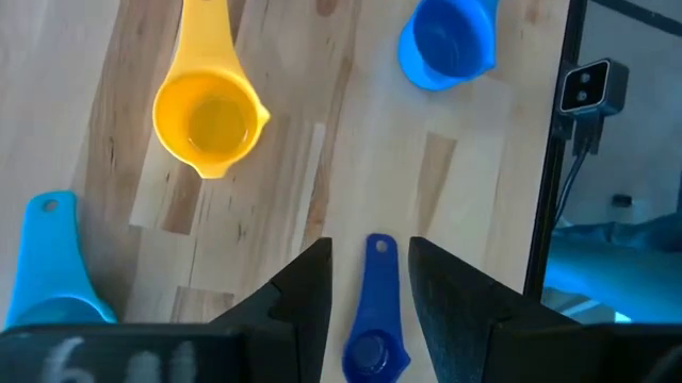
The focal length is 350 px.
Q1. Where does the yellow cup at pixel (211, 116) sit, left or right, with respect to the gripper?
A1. Left, that's it.

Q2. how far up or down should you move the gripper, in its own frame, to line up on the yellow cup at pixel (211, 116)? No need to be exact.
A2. It's 2 centimetres up in the gripper's frame.

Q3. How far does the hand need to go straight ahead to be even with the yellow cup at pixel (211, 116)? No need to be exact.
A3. 18 centimetres along the approach axis.

